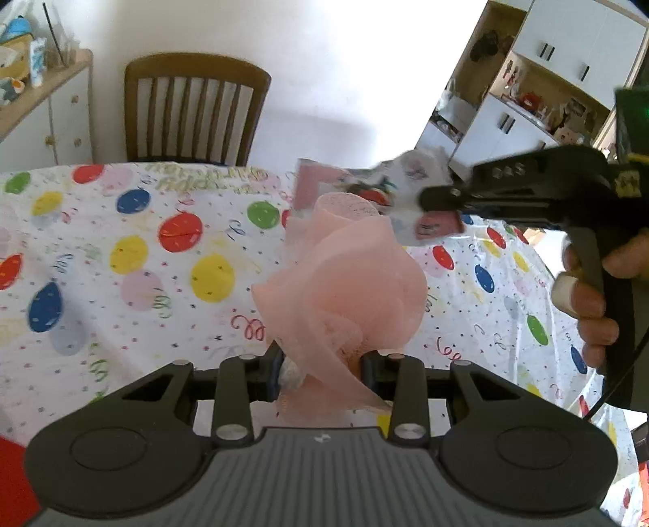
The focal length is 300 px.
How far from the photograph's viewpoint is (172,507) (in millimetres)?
34

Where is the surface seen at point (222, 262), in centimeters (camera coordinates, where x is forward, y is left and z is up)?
(25.8, 8.7, 0.7)

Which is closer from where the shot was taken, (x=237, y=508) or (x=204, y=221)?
(x=237, y=508)

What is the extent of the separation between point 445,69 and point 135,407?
1335 mm

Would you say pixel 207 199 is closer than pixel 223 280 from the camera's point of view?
No

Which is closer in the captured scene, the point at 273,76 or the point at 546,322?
the point at 546,322

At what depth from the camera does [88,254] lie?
0.213 meters

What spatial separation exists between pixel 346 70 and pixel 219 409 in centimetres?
110.1

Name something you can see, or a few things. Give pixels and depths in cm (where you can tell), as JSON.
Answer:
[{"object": "balloon-print tablecloth", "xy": [122, 264], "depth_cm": 22.1}, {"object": "bunched pink mesh cloth", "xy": [345, 284]}]

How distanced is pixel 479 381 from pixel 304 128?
1105 millimetres

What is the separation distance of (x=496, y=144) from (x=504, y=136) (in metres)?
0.099

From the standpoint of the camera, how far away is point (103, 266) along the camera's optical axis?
212mm

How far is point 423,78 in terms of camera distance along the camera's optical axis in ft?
3.198

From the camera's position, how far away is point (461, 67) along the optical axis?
88.87 inches

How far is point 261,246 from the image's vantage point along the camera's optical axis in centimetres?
28.6

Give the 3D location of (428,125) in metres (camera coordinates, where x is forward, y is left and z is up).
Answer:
(2.556, -1.018, 1.390)

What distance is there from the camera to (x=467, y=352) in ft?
0.922

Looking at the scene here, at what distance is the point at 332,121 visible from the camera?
1040mm
